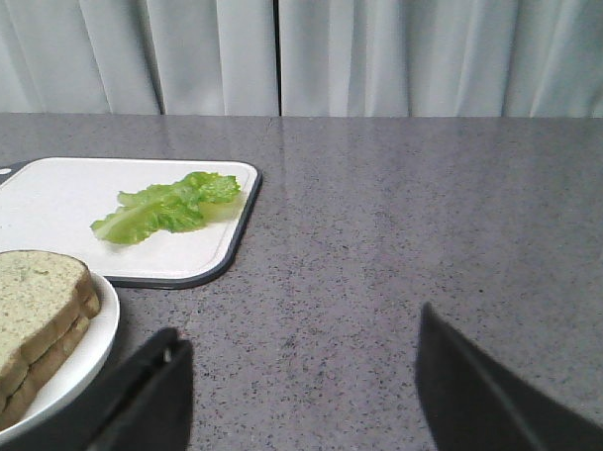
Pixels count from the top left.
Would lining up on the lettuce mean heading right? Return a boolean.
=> false
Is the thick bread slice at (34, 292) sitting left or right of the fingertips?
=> left
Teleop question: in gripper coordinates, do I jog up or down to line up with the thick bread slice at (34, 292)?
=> down
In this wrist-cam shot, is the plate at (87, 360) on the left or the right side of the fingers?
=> left
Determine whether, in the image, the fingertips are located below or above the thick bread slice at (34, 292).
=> below
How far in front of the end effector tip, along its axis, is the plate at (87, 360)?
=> 19.2 centimeters
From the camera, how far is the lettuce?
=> 49.8 centimeters
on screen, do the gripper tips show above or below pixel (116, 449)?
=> above
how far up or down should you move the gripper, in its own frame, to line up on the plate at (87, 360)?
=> 14.0 centimeters down
